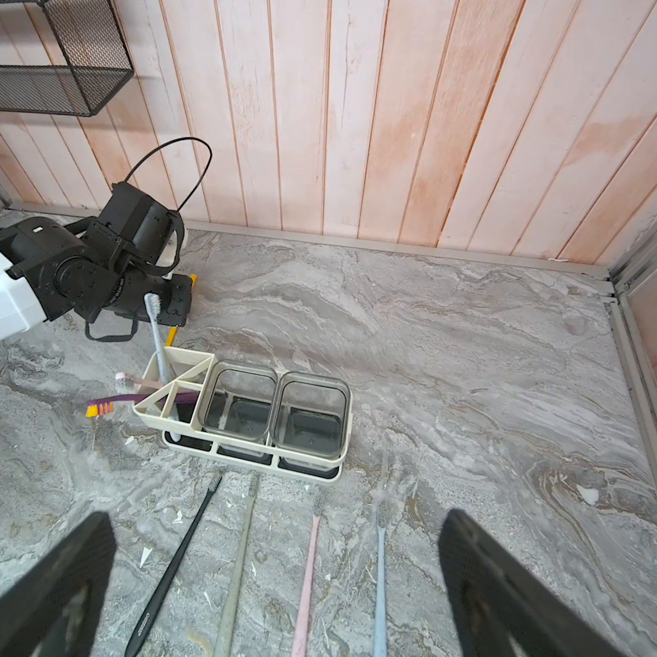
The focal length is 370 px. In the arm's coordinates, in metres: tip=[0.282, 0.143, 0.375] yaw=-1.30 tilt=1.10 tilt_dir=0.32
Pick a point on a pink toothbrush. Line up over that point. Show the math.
Pink toothbrush: at (309, 573)
Going straight down, the gripper lands at: (314, 593)
Gap right in the image ≈ -0.005 m
Gap up in the image ≈ 0.016 m
Image right, in the arm's axes = (cos(yaw), sin(yaw)) = (cos(-1.30), sin(-1.30)) = (0.267, -0.964)
Image up, in the arm's axes = (-sin(yaw), cos(yaw)) = (0.964, 0.267)
Move = gap right × image right + gap up × image up = -0.005 × (0.267, -0.964) + 0.016 × (0.964, 0.267) = (0.014, 0.009) m
New position = tip + move = (0.282, 0.143) + (0.014, 0.009) = (0.296, 0.152) m
Distance to move = √(0.014² + 0.009²) = 0.017 m
Lined up to begin with (within 0.02 m)? 0.017 < 0.02, so yes
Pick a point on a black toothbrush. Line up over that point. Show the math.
Black toothbrush: at (148, 617)
Going straight down, the gripper lands at: (314, 593)
Gap right in the image ≈ -0.175 m
Gap up in the image ≈ -0.020 m
Image right, in the arm's axes = (cos(yaw), sin(yaw)) = (cos(-1.30), sin(-1.30)) = (0.267, -0.964)
Image up, in the arm's axes = (-sin(yaw), cos(yaw)) = (0.964, 0.267)
Move = gap right × image right + gap up × image up = -0.175 × (0.267, -0.964) + (-0.020) × (0.964, 0.267) = (-0.066, 0.163) m
New position = tip + move = (0.282, 0.143) + (-0.066, 0.163) = (0.216, 0.306) m
Distance to move = √((-0.066)² + 0.163²) = 0.176 m
Lined up to begin with (within 0.02 m)? 0.176 ≥ 0.02, so no
